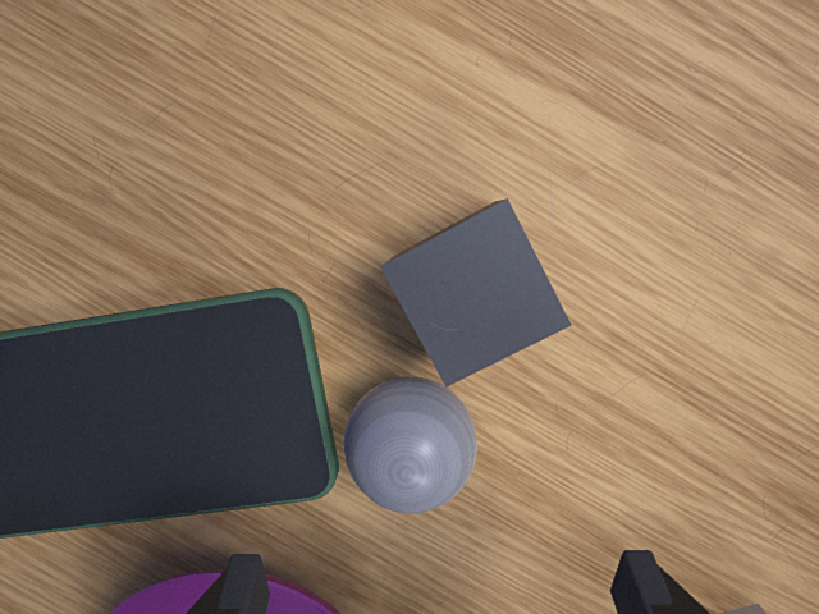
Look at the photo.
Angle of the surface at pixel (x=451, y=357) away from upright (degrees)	90
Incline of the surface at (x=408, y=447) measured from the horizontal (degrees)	22
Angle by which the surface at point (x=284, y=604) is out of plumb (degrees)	90
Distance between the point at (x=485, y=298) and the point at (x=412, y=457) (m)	0.046
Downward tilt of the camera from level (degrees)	80
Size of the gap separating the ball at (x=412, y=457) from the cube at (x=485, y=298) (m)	0.005
